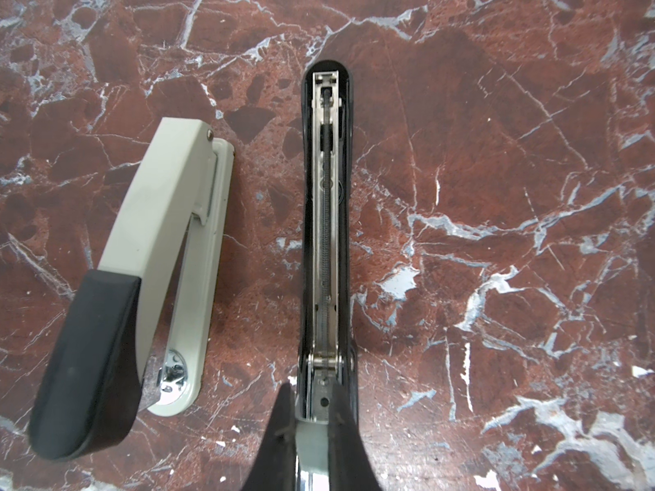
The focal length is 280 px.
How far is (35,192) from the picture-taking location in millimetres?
181

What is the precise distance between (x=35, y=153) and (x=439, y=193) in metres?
0.27

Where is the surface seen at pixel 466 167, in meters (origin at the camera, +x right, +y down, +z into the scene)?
(0.078, -0.041, 0.160)

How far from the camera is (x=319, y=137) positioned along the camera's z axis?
5.56 inches

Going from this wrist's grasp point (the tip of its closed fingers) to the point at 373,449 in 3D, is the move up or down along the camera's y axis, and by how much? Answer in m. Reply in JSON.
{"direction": "down", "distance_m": 0.051}

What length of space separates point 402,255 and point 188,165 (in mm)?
121

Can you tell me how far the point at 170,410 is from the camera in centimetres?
15.1

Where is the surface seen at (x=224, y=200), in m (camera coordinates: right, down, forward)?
(-0.063, -0.026, 0.166)

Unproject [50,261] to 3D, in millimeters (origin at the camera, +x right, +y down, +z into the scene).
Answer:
(-185, 10, 175)

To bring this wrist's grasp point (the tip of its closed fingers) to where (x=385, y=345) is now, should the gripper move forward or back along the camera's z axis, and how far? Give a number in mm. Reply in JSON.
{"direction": "forward", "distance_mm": 59}

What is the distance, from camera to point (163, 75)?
18.2 cm

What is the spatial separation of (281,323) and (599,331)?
164 millimetres

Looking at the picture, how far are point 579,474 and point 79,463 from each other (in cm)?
27.3

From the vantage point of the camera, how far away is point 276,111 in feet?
0.57

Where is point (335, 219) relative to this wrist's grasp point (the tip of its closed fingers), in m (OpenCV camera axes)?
(0.009, -0.062, 0.041)

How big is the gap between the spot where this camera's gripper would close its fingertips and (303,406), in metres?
0.04

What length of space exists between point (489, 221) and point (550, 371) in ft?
0.25

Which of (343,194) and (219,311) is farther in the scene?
(219,311)

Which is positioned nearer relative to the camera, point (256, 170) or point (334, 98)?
point (334, 98)

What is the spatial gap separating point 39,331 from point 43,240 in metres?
0.06

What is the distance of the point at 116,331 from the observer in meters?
0.10

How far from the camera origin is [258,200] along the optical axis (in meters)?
0.17

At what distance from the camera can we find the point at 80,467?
15.9 cm

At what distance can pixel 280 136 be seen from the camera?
0.560 ft
